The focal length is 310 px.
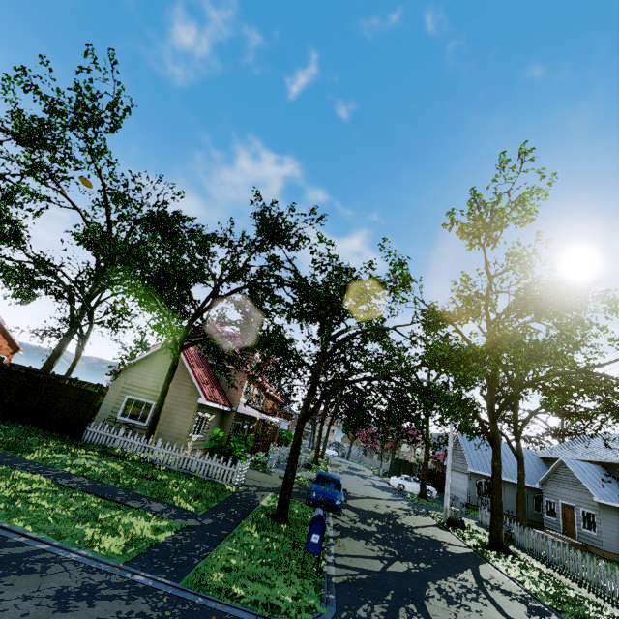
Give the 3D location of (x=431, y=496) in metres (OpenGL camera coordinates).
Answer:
(12.74, -19.48, -32.22)

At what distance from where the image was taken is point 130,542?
7.06 meters

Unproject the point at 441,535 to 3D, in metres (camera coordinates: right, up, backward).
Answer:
(6.82, -11.66, -15.98)

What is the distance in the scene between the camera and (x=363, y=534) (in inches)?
493

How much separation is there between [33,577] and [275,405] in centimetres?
4405

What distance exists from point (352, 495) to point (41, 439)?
1798 centimetres

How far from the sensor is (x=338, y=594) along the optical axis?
282 inches

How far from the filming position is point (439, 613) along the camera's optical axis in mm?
7449

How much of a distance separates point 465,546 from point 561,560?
19.1 feet

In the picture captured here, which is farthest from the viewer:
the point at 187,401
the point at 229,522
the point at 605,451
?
the point at 605,451

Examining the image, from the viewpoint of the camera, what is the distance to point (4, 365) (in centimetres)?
1648

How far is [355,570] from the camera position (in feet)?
28.8

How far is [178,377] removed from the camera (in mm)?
19672

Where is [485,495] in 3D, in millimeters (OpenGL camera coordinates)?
(15482, -16421, -27297)

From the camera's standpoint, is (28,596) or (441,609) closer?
(28,596)

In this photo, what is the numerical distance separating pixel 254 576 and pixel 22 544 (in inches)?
182

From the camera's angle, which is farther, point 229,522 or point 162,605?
point 229,522

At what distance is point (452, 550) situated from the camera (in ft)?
44.2

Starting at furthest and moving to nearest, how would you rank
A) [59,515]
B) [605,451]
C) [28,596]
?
[605,451] > [59,515] > [28,596]

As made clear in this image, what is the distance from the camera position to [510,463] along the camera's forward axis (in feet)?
99.0

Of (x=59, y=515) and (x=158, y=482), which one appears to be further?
(x=158, y=482)

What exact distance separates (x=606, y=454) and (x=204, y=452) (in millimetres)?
31387

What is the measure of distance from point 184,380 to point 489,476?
28890mm
